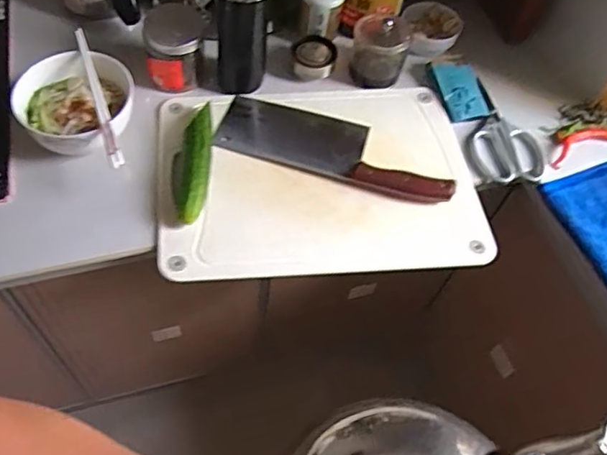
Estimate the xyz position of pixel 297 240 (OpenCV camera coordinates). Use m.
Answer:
(-0.010, 0.013, 0.688)

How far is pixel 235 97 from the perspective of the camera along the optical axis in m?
0.79

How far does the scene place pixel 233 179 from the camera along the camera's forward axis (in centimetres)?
72.6

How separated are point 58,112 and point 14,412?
44.0 centimetres

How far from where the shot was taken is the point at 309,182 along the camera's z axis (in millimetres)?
733

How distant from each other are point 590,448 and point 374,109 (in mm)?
521

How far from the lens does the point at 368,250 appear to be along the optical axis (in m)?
0.68

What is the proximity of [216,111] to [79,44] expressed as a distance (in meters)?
0.20

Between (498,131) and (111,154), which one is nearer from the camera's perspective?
(111,154)

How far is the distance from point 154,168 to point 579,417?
86.7 centimetres

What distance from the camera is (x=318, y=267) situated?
0.67 m

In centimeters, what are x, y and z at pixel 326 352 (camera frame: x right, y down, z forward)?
(4.4, 27.5, 131.8)

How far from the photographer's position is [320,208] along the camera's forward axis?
0.71 metres

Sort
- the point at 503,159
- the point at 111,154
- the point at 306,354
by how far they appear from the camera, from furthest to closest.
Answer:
the point at 306,354
the point at 503,159
the point at 111,154

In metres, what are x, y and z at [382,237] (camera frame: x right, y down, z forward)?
(0.090, 0.009, 0.693)

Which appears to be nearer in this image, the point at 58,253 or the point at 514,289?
the point at 58,253

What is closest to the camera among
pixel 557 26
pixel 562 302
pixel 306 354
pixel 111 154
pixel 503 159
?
pixel 111 154

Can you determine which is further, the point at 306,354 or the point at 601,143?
the point at 306,354

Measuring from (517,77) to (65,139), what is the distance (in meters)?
0.70

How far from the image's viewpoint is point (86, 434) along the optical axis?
35.2cm

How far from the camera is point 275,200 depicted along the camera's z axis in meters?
0.71

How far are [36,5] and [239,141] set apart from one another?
431mm

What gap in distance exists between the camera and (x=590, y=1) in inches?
33.72
